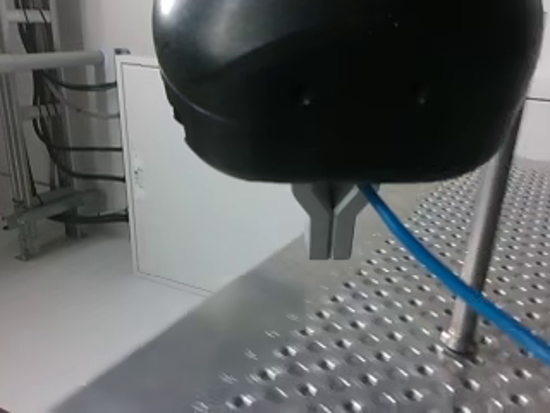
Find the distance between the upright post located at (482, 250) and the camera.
23.3 centimeters from the camera.

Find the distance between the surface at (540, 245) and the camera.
38.4 centimeters from the camera.

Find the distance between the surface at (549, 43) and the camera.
120.4 centimeters from the camera.

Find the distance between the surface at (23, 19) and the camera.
168.8 centimeters from the camera.

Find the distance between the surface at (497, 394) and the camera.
22.0 centimeters from the camera.

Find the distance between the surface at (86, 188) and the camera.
199.5 centimeters from the camera.

